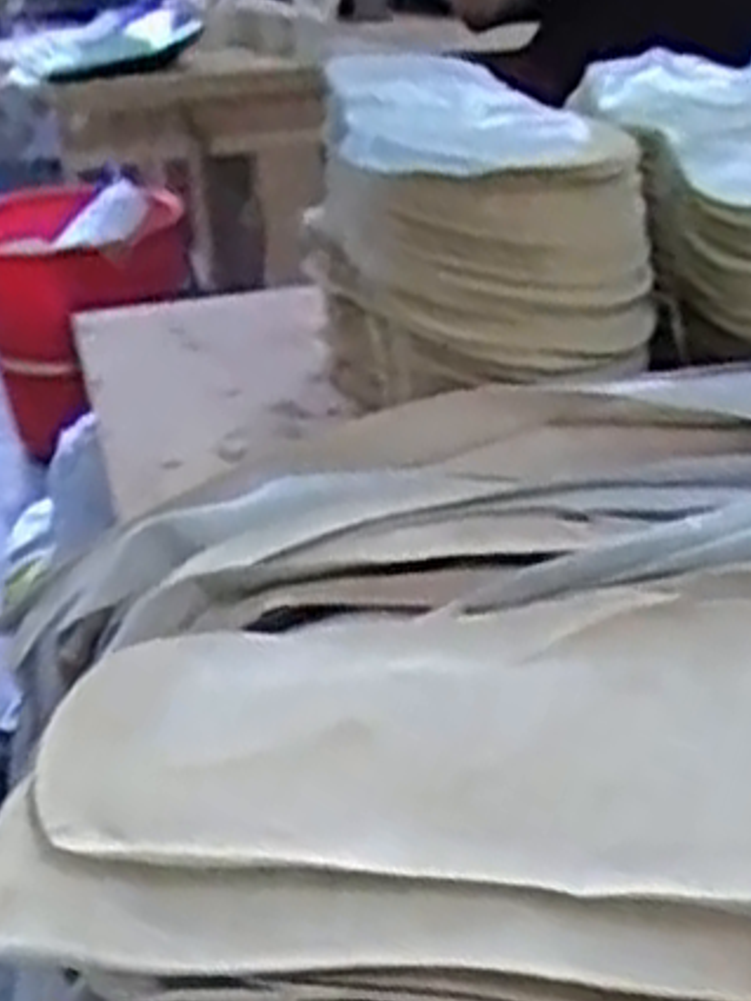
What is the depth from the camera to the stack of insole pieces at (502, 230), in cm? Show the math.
Edge pixels: (415, 52), (415, 398)
True size parallel to the image plane ≈ 15.6 cm
Size in the image = 398 − 52 = 346 px
Focal length ≈ 1620 px
Distance from the camera = focal length × true size / size in the image = 1620 × 15.6 / 346 = 73.0 cm
